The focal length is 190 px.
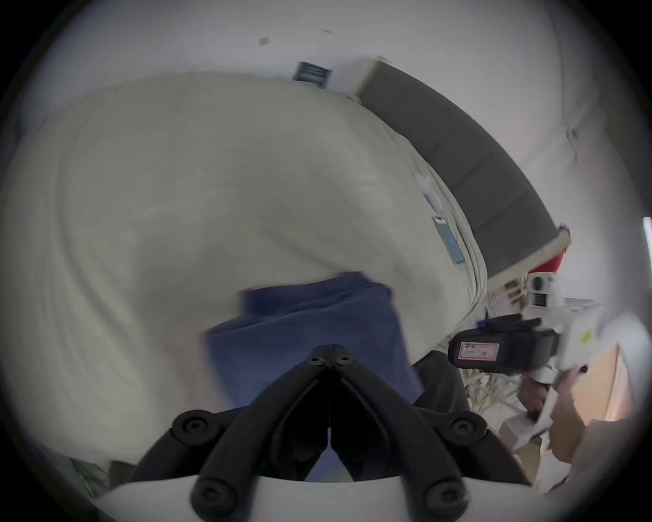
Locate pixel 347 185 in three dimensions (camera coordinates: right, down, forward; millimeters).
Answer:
(41, -144, 345)

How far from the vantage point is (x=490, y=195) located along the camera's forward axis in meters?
0.45

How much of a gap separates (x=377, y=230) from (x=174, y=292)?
308 mm

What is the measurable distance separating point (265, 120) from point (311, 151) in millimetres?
129

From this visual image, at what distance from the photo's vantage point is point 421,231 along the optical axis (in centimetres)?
41.1

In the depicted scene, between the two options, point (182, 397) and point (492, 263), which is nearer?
point (182, 397)

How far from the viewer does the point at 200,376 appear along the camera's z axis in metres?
0.13

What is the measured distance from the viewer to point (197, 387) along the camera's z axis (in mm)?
123

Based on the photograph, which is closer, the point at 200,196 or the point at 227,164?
the point at 200,196

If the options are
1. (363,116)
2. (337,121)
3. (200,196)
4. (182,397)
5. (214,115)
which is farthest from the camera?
(363,116)

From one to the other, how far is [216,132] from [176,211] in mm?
183

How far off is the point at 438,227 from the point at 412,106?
1.912ft

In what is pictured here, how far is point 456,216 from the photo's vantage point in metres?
0.52

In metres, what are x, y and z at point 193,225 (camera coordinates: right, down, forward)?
(-0.147, -0.040, 0.180)

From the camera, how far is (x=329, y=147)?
0.38m

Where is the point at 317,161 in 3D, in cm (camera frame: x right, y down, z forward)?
(-1.7, -18.7, 33.2)

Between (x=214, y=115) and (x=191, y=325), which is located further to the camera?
(x=214, y=115)

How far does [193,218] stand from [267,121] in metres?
0.29

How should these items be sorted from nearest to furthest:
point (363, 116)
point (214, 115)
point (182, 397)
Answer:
point (182, 397) < point (214, 115) < point (363, 116)

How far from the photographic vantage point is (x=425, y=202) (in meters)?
0.50

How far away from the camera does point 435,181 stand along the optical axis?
1.862 ft

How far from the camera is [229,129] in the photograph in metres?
0.27

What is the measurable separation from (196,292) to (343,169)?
338mm
